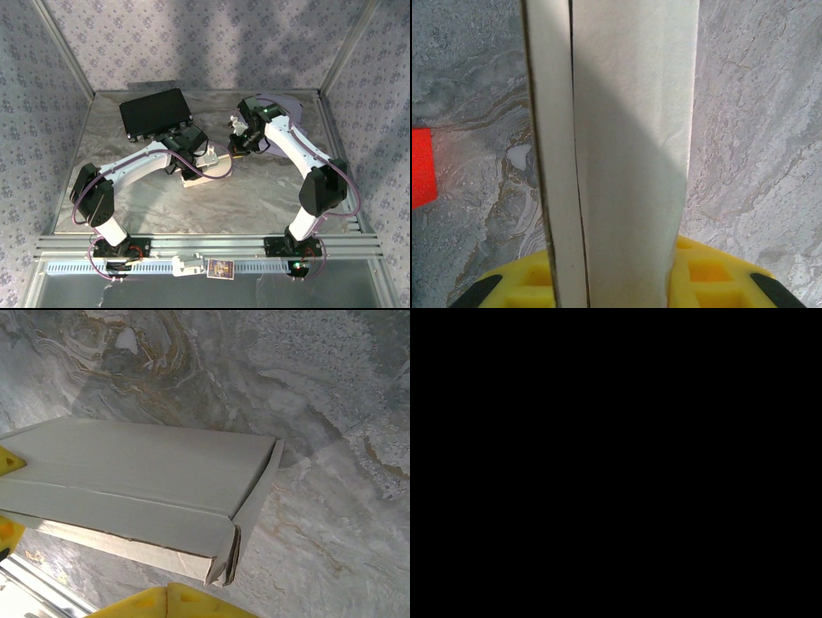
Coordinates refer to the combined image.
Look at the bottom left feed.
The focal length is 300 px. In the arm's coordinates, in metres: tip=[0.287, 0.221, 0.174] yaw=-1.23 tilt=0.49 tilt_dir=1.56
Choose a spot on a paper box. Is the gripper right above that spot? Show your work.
Paper box: pixel (139, 481)
Where the gripper would land: (186, 572)
Gap right in the picture ≈ -0.040 m
Gap up in the picture ≈ 0.021 m
Picture right, in the arm's axes = (cos(yaw), sin(yaw)) = (cos(-1.23), sin(-1.23)) = (0.334, -0.942)
Picture up, in the arm's axes = (-sin(yaw), cos(yaw)) = (0.942, 0.334)
Move = gap right * picture right + gap up * picture up = -0.040 * (0.334, -0.942) + 0.021 * (0.942, 0.334) = (0.006, 0.045) m
Goal = tip + move = (0.287, 0.221) + (0.006, 0.045) = (0.293, 0.266) m
Length of the move = sqrt(0.006^2 + 0.045^2) = 0.045 m
Lined up (within 0.02 m)? 0.045 >= 0.02, so no
